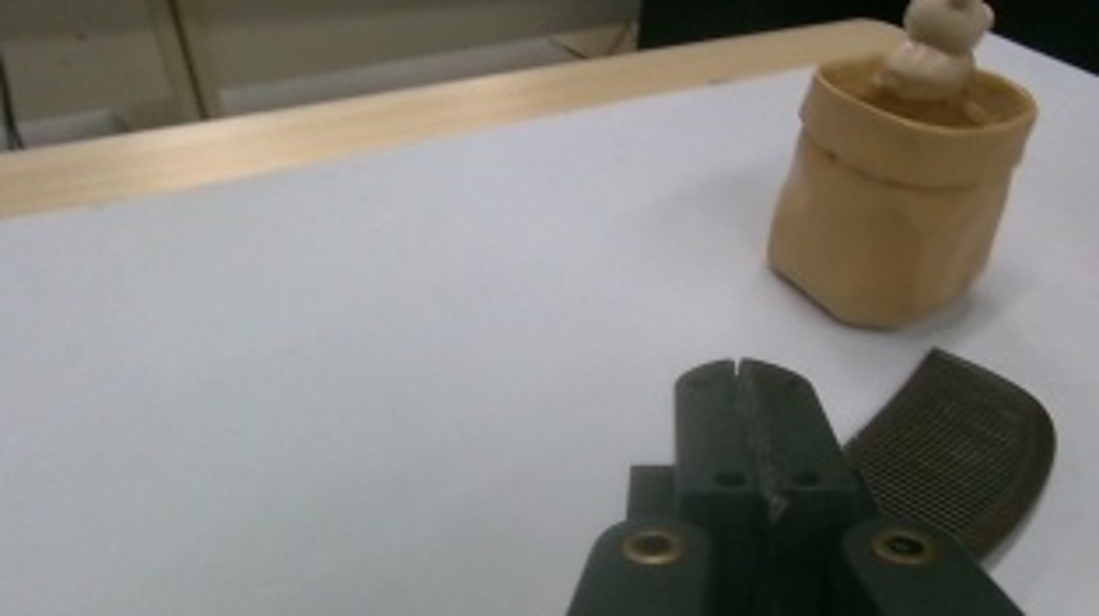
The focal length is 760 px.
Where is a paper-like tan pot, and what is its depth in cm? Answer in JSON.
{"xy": [890, 208], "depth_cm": 24.0}
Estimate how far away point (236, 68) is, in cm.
127.0
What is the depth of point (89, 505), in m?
0.18
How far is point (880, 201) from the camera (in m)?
0.24
